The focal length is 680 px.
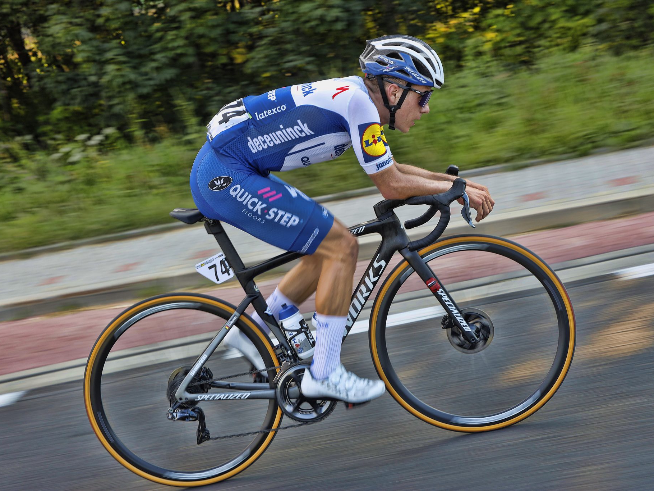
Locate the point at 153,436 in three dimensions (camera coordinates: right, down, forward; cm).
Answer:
(-84, 92, 329)

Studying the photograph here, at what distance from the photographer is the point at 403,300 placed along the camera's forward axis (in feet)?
11.5

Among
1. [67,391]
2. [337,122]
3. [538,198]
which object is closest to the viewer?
[337,122]

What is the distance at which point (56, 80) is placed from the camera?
461 inches

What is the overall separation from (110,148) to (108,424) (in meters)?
7.58

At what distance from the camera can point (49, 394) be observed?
14.0 ft

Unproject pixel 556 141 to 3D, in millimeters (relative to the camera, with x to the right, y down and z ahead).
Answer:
(2566, -1164, 7490)

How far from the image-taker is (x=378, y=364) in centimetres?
320

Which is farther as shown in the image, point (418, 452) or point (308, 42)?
point (308, 42)

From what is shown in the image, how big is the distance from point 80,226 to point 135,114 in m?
4.21

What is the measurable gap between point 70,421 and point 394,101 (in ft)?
8.66

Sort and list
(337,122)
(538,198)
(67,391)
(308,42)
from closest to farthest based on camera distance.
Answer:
(337,122) < (67,391) < (538,198) < (308,42)

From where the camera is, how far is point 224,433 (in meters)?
3.26

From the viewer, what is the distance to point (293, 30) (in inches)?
429

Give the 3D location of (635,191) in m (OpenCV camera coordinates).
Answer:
(2.69, -0.47, 5.85)

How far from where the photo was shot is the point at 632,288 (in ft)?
14.6

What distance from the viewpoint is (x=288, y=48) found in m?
11.0

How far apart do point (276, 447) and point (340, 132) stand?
1660 millimetres

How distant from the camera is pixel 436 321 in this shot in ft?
11.0

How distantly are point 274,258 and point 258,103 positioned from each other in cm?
71

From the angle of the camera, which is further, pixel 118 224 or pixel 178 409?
pixel 118 224

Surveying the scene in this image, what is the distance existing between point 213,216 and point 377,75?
3.14ft

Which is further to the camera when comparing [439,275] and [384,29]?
[384,29]
